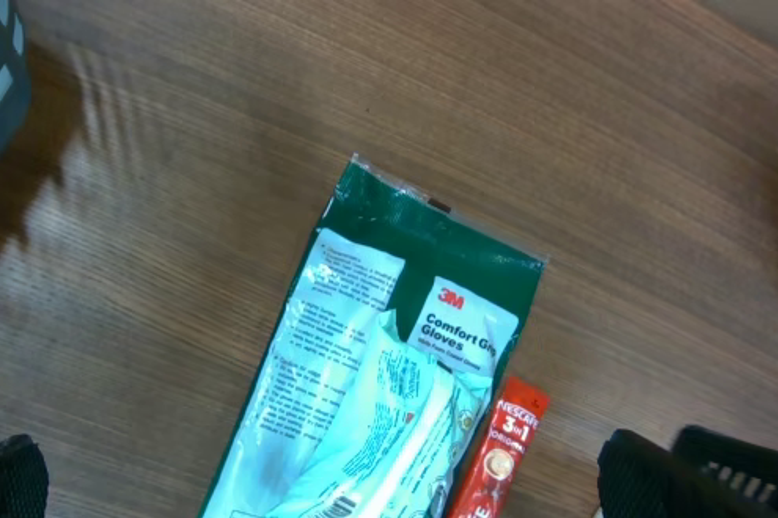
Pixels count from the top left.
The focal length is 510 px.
Prompt: Ignoring left-right and up-down, how far ahead of the fingers along the approach axis is the red Nescafe stick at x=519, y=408?
Response: 16.8cm.

Prompt: Work out whether, in its camera frame, the gripper shifts up or down to point straight at the printed barcode.
Response: Down.

Prompt: How far do I need to slide sideways to line up with the printed barcode?
Response: Left by 0.3cm.

Prompt: How far should you strafe to line up with the red Nescafe stick?
Response: Right by 11.0cm.

